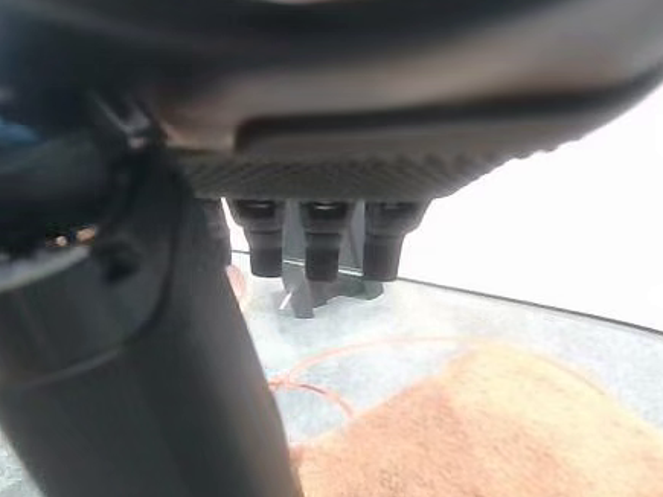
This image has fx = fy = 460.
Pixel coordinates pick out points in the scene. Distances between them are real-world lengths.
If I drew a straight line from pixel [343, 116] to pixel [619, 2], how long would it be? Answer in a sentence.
Going straight from pixel [343, 116] to pixel [619, 2] covers 3.0 centimetres.
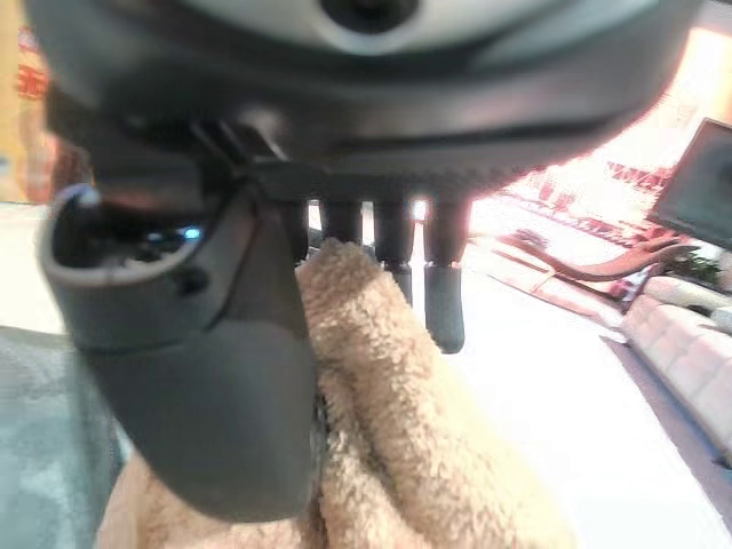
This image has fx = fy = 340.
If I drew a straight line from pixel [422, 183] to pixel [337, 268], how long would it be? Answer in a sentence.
Going straight from pixel [422, 183] to pixel [337, 268] covers 2.8 centimetres.
